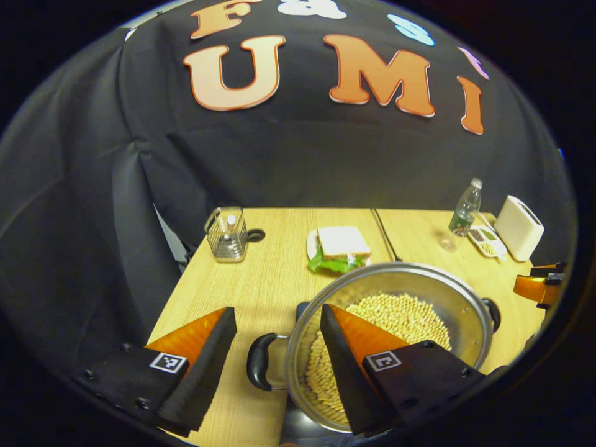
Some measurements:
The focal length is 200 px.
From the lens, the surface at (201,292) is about 33.0 cm away.
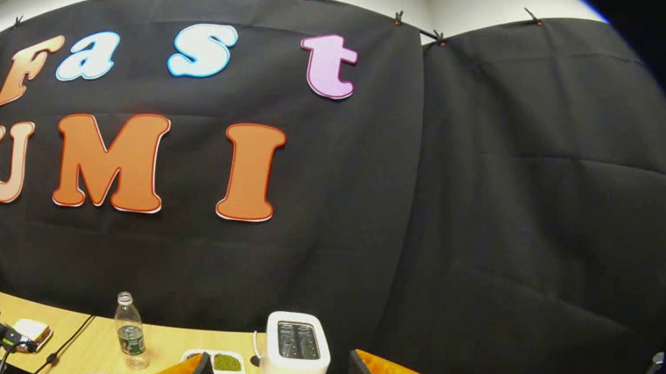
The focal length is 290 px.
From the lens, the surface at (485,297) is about 64.8 cm away.
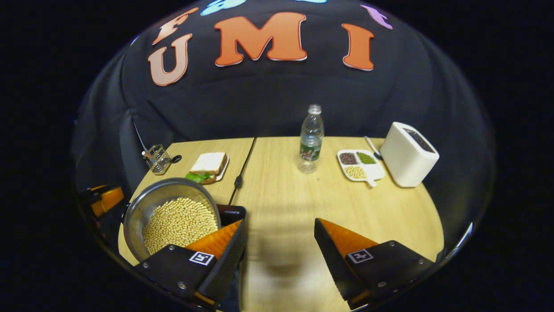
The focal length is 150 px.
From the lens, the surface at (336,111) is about 54.6 cm away.
